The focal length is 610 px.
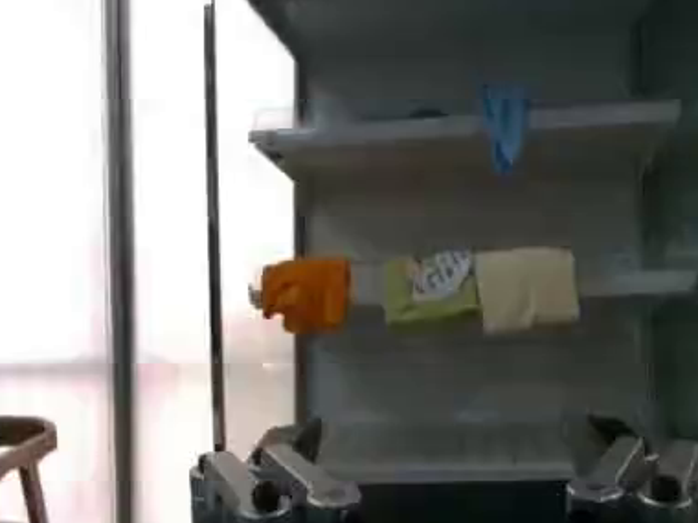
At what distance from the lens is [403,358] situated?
156.0cm

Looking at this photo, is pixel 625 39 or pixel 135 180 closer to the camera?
pixel 625 39

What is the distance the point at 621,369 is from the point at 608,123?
2.013 ft

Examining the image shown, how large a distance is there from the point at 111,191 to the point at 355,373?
3.530ft

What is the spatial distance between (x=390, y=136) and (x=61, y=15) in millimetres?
1515

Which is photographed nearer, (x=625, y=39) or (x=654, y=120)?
(x=654, y=120)

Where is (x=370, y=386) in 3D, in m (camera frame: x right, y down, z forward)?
(0.058, 0.326, 1.577)

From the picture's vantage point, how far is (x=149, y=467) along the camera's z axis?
199.6cm

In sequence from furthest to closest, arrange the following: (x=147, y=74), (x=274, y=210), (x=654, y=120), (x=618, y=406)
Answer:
(x=147, y=74)
(x=274, y=210)
(x=618, y=406)
(x=654, y=120)

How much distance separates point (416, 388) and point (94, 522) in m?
1.25

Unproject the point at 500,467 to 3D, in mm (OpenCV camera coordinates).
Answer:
(291, 395, 1119)

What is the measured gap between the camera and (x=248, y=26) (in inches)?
62.18

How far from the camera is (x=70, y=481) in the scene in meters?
2.10

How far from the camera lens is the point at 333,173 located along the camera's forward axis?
1.57 m

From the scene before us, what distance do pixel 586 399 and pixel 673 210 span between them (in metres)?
0.51

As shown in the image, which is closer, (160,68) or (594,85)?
(594,85)

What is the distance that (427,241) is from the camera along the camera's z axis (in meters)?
1.61

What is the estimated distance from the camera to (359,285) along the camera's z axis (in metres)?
1.27

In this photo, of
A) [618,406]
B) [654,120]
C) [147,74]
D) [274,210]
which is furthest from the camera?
[147,74]

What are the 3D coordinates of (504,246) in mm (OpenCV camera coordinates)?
(408, -38, 1563)

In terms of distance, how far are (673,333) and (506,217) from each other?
506 millimetres

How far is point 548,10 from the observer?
1.48 meters

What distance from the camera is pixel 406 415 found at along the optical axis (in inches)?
60.74
